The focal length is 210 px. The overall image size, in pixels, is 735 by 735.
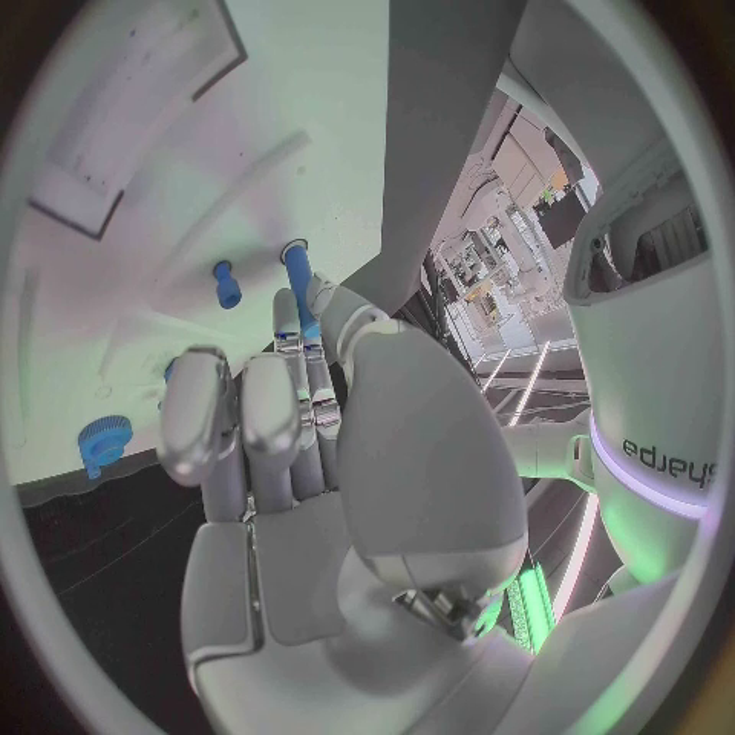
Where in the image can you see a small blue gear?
(101, 444)

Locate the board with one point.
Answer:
(138,201)

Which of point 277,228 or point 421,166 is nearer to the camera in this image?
point 277,228

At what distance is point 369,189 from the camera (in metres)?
0.134

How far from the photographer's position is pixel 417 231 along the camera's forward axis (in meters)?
0.257

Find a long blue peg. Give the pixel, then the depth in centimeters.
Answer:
(299,276), 12.2 centimeters

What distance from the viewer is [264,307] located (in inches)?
6.51

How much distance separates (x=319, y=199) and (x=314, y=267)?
0.197 ft

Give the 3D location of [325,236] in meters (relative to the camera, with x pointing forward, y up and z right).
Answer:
(0.148, 0.081, -0.028)

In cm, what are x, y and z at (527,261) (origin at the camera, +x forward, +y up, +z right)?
(208.5, 112.7, 221.7)

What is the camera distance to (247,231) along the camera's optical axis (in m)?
0.095

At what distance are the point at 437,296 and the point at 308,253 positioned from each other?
1.858ft

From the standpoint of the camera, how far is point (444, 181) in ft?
0.605

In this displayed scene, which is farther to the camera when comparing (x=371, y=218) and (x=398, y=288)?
(x=398, y=288)

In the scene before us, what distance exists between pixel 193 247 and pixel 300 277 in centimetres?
6.5

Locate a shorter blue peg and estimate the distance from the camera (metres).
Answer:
(227,282), 0.094 metres

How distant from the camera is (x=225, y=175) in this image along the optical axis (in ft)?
0.205

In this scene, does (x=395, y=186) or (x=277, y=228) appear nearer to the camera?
(x=277, y=228)

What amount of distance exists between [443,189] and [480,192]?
2581mm

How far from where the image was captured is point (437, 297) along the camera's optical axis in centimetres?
62.9

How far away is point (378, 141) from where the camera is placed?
100mm
